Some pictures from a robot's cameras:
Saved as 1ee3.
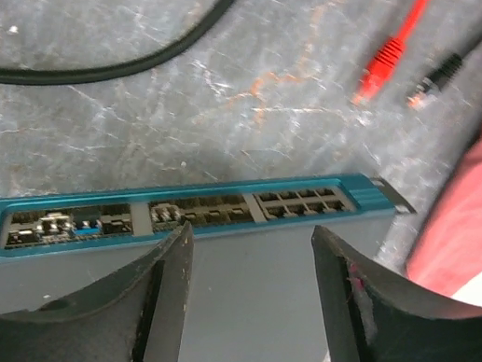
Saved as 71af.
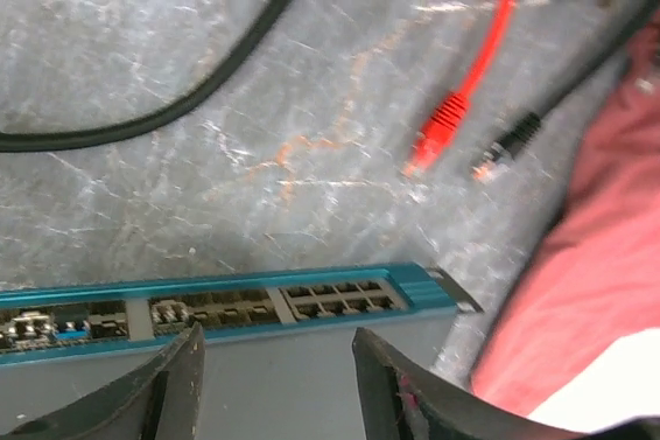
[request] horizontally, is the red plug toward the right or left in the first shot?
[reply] right
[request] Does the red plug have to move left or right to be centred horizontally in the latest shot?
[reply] left
